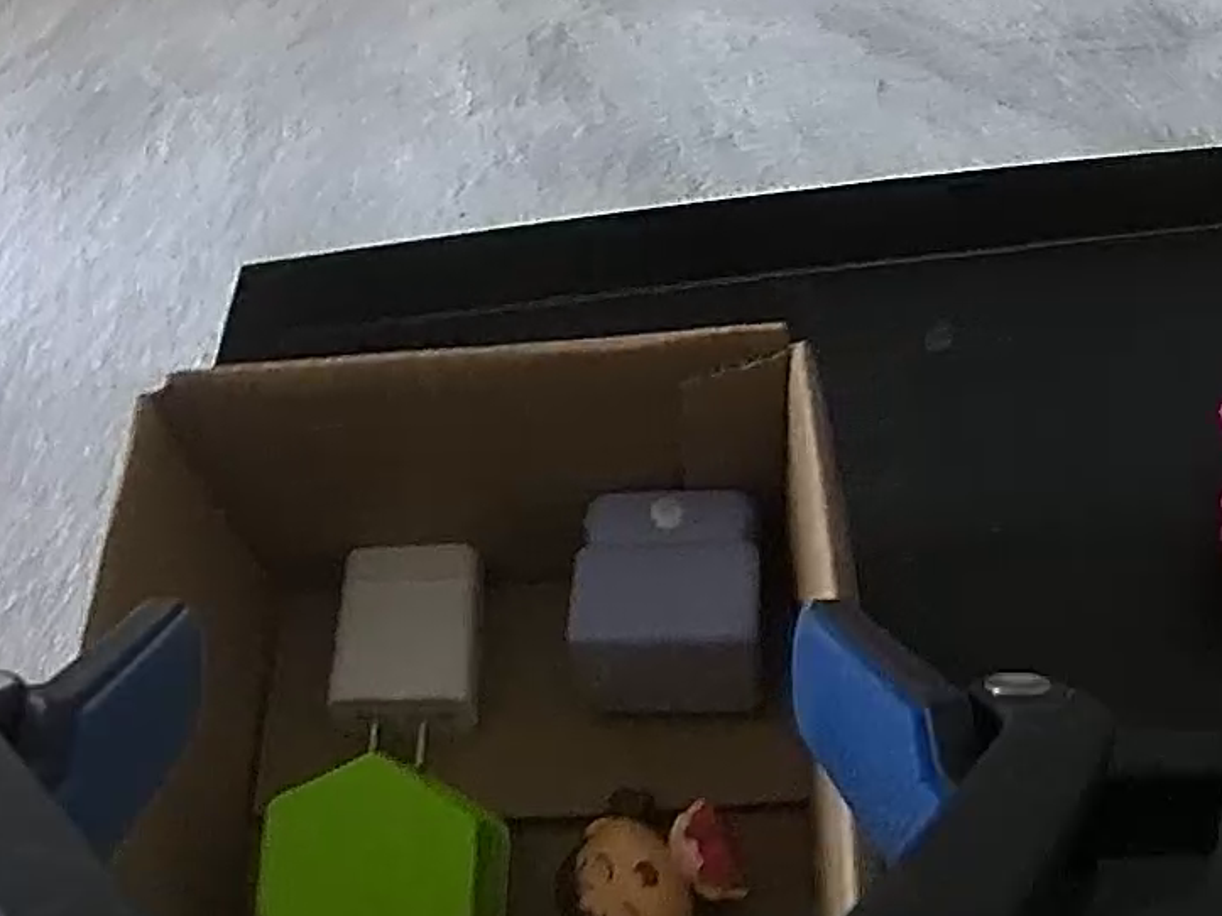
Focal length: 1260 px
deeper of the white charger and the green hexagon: The white charger
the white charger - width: 3.7 centimetres
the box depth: 30.3 centimetres
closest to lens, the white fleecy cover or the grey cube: The grey cube
